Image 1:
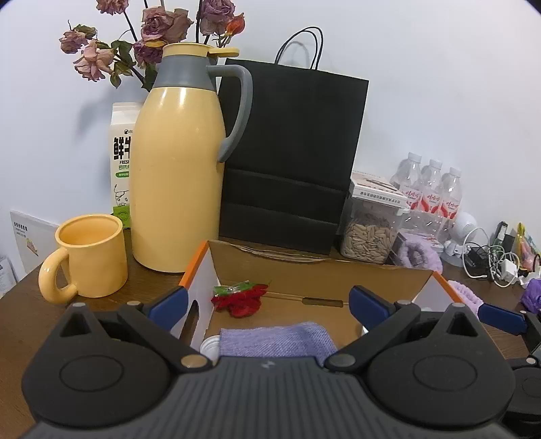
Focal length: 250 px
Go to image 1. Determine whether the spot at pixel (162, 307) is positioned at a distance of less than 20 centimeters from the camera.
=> Yes.
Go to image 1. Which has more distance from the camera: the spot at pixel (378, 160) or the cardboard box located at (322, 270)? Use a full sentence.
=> Seen from the camera, of the cardboard box located at (322, 270) and the spot at pixel (378, 160) the further one is the spot at pixel (378, 160).
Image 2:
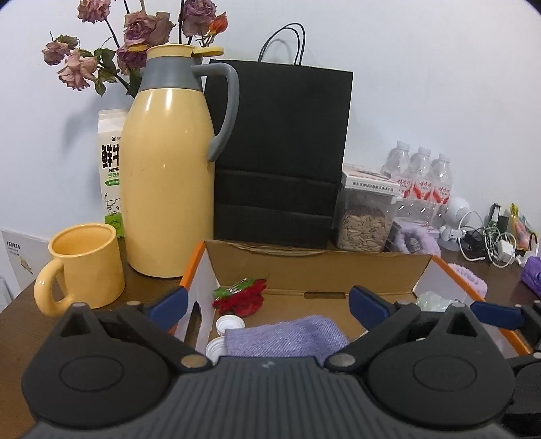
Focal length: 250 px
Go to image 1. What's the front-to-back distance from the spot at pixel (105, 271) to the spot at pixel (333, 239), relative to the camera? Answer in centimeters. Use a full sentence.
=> Measured from the camera, the spot at pixel (333, 239) sits behind the spot at pixel (105, 271) by 25.2 centimeters.
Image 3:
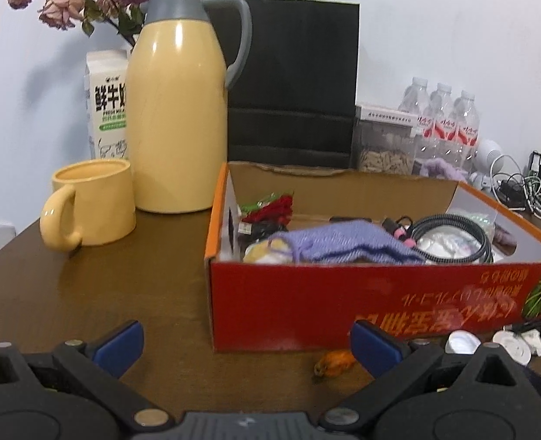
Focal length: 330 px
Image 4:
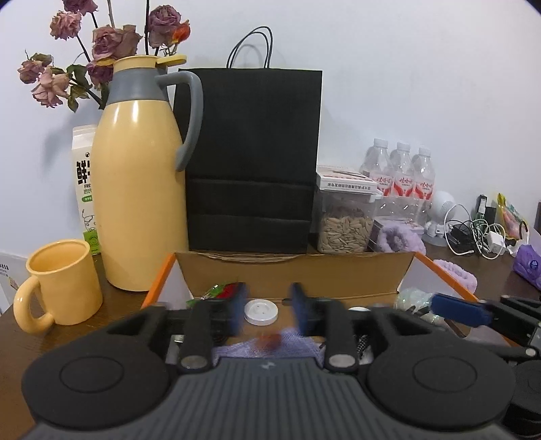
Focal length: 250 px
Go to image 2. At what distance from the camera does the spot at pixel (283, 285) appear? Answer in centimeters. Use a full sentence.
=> Seen from the camera, the spot at pixel (283, 285) lies at a depth of 32.3 centimeters.
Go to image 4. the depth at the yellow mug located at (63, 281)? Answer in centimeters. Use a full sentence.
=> The yellow mug located at (63, 281) is at a depth of 20.6 centimeters.
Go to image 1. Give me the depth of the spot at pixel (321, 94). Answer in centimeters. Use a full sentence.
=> Measured from the camera, the spot at pixel (321, 94) is 37.9 centimeters away.
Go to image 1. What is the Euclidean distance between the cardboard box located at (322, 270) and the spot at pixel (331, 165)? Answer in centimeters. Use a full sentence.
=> The segment joining the cardboard box located at (322, 270) and the spot at pixel (331, 165) has a length of 19.5 centimeters.
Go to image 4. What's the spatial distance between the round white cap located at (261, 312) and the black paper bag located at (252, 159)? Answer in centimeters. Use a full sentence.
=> Measured point to point, the round white cap located at (261, 312) and the black paper bag located at (252, 159) are 25.5 centimeters apart.
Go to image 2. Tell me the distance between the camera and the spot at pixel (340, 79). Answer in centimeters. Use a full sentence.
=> Looking through the camera, the spot at pixel (340, 79) is about 36.1 centimeters away.
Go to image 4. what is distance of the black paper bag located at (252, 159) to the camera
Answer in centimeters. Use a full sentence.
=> The depth of the black paper bag located at (252, 159) is 42.0 centimeters.
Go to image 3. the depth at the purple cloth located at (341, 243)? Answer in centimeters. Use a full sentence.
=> The camera depth at the purple cloth located at (341, 243) is 19.9 centimeters.
